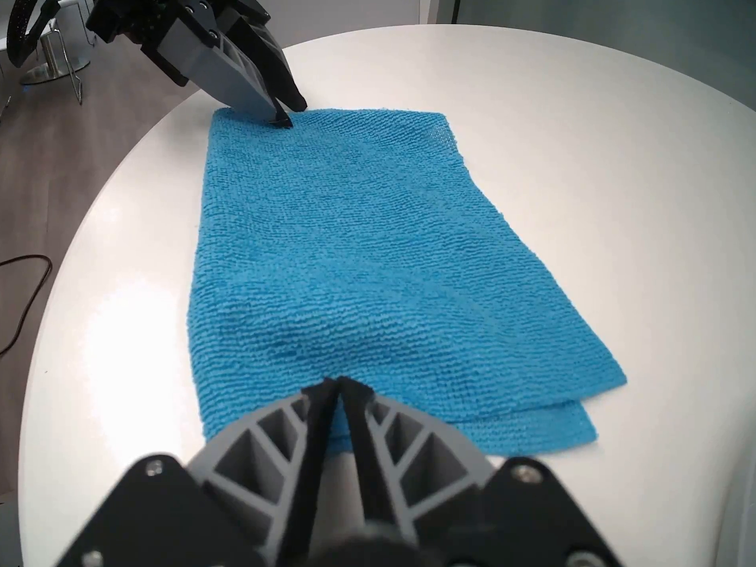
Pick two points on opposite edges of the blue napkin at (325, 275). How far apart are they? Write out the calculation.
Real size: about 15.2 cm
Edge pixels: (195, 268), (560, 289)
Size in the image = sqrt((560 - 195)^2 + (289 - 268)^2) = 366 px
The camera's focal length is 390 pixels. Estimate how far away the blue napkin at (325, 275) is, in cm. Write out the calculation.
Distance = focal length * real size / size in the image = 390 * 15.2 / 366 = 16.2 cm
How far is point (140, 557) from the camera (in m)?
0.052
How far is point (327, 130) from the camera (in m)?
0.246
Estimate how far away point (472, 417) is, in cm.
11.8
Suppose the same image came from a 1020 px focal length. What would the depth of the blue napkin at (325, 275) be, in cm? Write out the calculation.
Distance = focal length * real size / size in the image = 1020 * 15.2 / 366 = 42.4 cm
